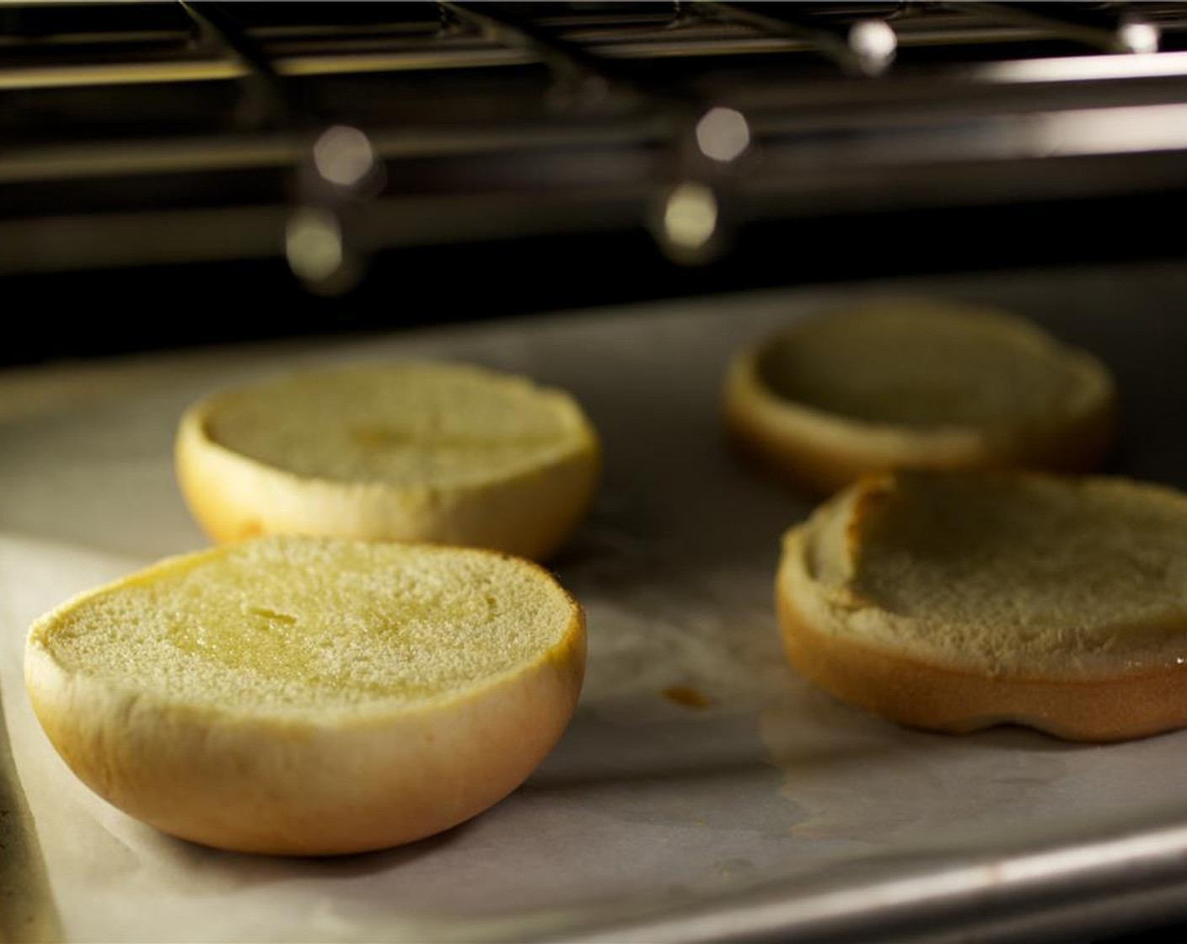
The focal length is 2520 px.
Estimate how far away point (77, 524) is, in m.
0.589
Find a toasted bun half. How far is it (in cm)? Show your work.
Position in the image: (310, 688)
Edge pixels: (34, 706), (581, 673)
Apparent span = sqrt((581 - 34)**2 + (706 - 673)**2) = 548 px
Real span ~ 9.9 cm
Depth = focal length * real span / apparent span = 2520 * 9.9 / 548 = 45.5 cm
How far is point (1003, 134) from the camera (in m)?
0.661
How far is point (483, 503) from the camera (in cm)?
55.2
